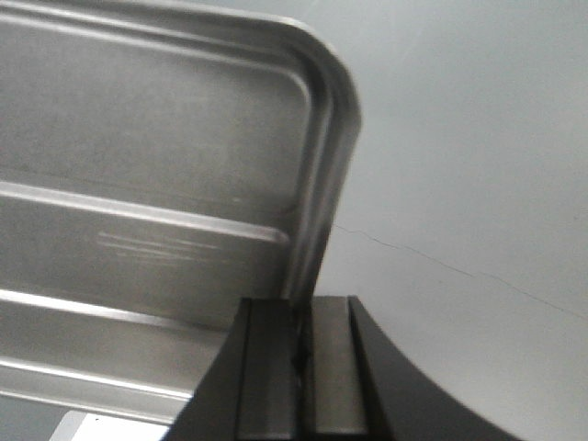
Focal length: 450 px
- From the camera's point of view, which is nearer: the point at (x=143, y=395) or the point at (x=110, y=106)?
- The point at (x=110, y=106)
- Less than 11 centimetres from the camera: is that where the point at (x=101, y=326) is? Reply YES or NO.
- NO
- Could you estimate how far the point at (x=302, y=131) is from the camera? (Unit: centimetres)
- 11.1 centimetres
